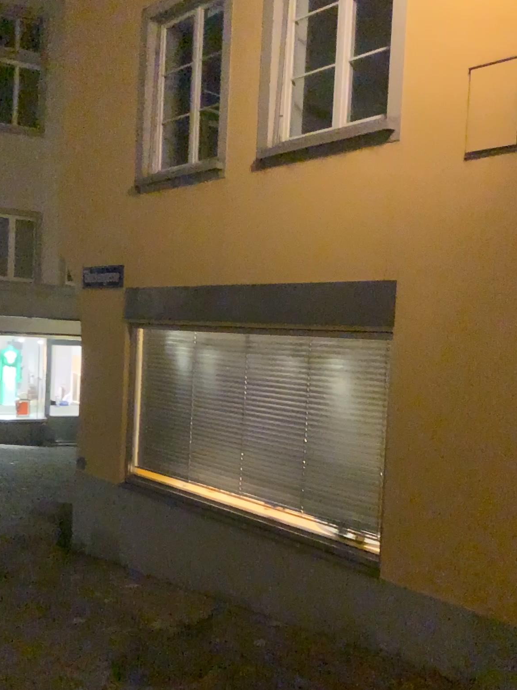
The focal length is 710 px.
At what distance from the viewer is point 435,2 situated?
166 inches

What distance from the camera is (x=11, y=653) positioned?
434 centimetres

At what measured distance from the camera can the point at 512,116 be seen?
12.5 ft

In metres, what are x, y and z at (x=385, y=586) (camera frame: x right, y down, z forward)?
(0.78, 1.49, 4.32)

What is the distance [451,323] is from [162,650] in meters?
2.59

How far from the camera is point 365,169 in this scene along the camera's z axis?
458 centimetres

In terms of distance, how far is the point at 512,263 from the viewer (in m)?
3.77

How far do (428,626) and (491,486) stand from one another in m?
0.95

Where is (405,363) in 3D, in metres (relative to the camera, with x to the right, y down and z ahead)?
(0.89, 0.11, 4.28)

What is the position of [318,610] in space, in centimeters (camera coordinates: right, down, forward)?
(41, 179, 473)

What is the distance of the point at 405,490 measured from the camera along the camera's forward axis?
167 inches

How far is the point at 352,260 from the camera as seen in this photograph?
4.63m

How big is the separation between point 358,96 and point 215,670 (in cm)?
369

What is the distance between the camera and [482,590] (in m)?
3.85

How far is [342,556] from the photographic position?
4678mm
